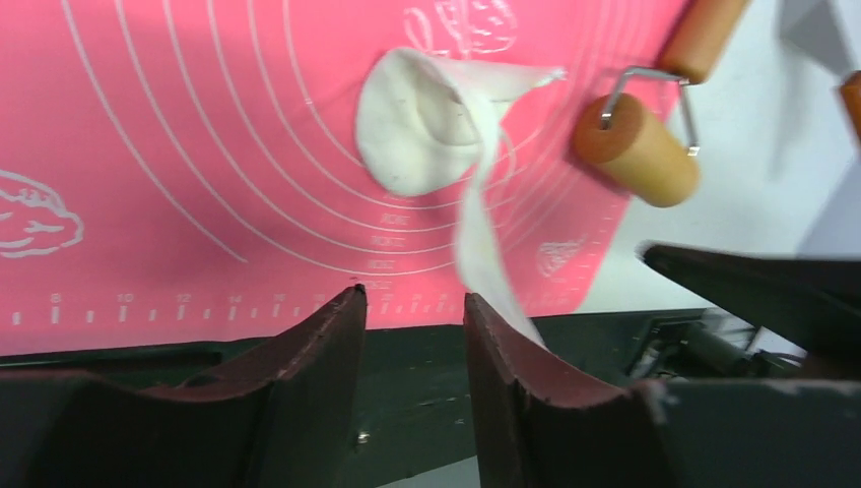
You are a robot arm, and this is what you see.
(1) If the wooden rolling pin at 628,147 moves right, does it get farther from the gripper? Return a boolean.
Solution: true
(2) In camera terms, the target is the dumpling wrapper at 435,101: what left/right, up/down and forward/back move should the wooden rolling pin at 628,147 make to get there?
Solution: 0.101 metres left / 0.011 metres up / 0.038 metres back
